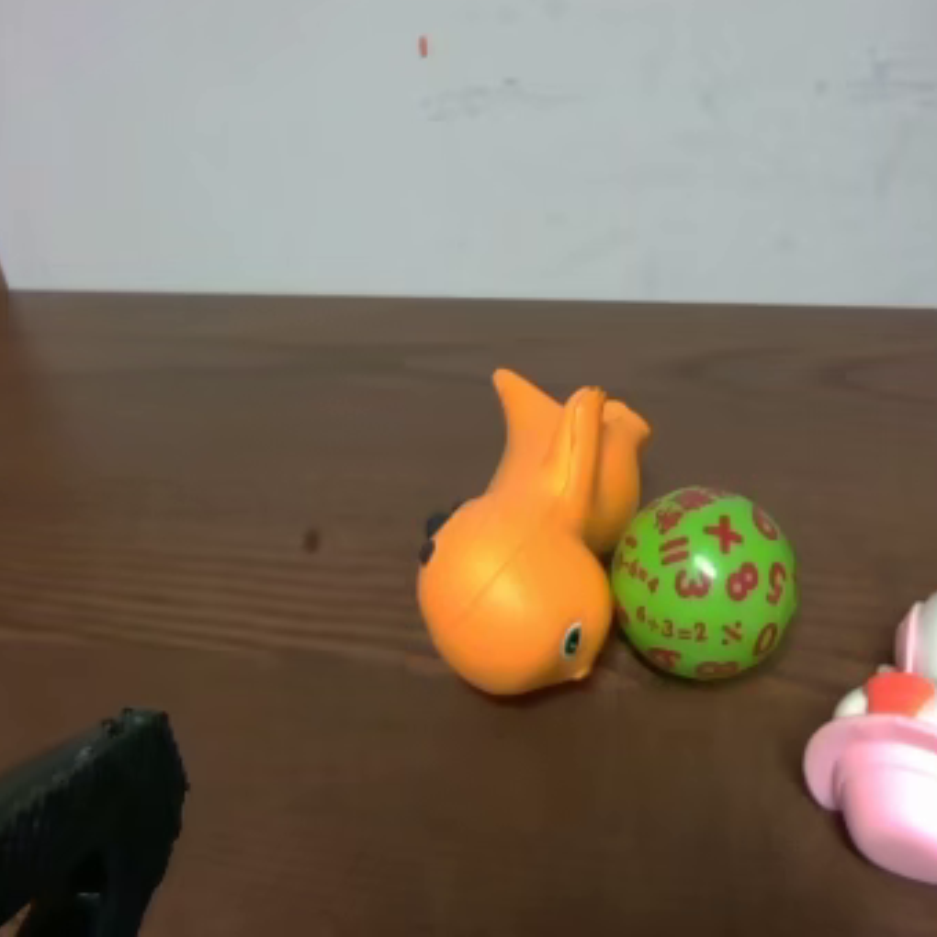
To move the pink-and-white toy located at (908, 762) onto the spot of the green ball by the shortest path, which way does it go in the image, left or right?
left

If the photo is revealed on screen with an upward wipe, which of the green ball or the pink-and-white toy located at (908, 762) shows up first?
the pink-and-white toy

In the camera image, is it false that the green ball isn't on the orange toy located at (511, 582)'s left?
no

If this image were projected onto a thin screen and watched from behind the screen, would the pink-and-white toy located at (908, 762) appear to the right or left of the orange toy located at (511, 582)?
left

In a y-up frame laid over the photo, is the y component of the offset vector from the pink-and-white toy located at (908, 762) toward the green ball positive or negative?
positive

